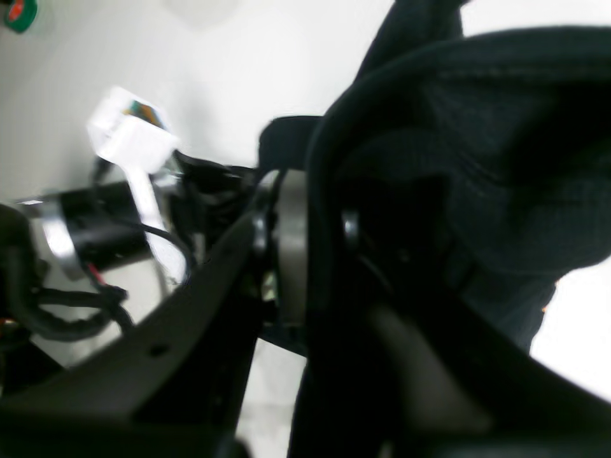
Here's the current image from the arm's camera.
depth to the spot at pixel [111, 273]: 0.356 m.
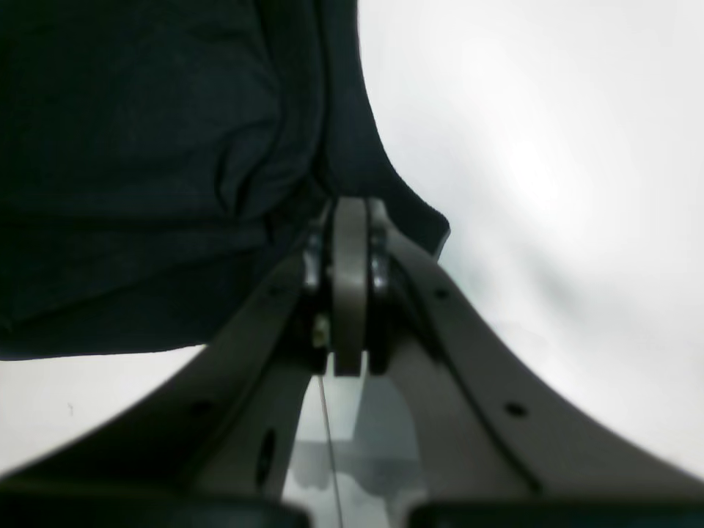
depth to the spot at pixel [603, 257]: 0.156 m.
